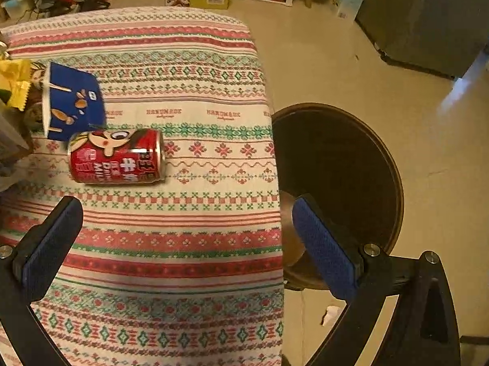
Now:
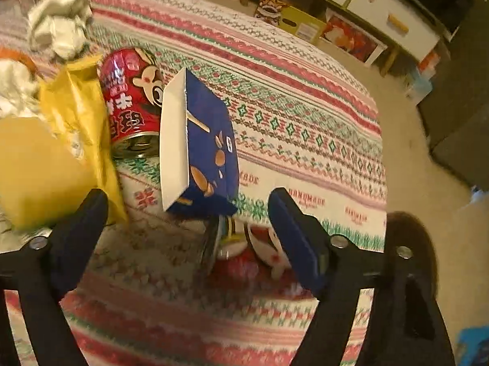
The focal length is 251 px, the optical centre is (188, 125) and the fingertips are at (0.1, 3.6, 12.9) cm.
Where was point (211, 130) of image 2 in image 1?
[72, 89]
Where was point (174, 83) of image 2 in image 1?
[47, 73]
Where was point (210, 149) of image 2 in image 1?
[71, 99]
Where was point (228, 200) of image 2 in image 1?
[89, 126]
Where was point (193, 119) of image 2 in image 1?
[54, 86]
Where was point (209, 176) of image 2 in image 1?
[69, 113]
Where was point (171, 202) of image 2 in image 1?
[47, 132]
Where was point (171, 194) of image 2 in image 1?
[47, 129]
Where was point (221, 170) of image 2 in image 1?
[82, 109]
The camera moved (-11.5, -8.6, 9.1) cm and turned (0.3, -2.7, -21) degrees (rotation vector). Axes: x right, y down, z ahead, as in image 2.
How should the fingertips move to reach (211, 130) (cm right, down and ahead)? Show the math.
Match in image 1: (72, 89)
Lens distortion: too large to triangulate
Depth ≈ 17.9 cm
Right of the camera = (x - centre x) × depth / focal length = (211 - 188) × 17.9 / 251 = 1.6 cm
Down from the camera = (y - centre y) × depth / focal length = (130 - 125) × 17.9 / 251 = 0.4 cm
Offset = (right, down, depth) - fingertips = (1.6, 0.4, 17.9) - (0.1, 3.6, 12.9) = (1.5, -3.2, 5.0) cm
Would closing now pinch that exact spot? no
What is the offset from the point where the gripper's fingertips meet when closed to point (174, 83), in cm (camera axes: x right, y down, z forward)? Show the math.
Match in image 1: (47, 73)
Lens distortion: too large to triangulate
Depth ≈ 17.7 cm
Right of the camera = (x - centre x) × depth / focal length = (174 - 188) × 17.7 / 251 = -1.0 cm
Down from the camera = (y - centre y) × depth / focal length = (83 - 125) × 17.7 / 251 = -3.0 cm
Offset = (right, down, depth) - fingertips = (-1.0, -3.0, 17.7) - (0.1, 3.6, 12.9) = (-1.1, -6.6, 4.8) cm
Would closing now pinch that exact spot? no
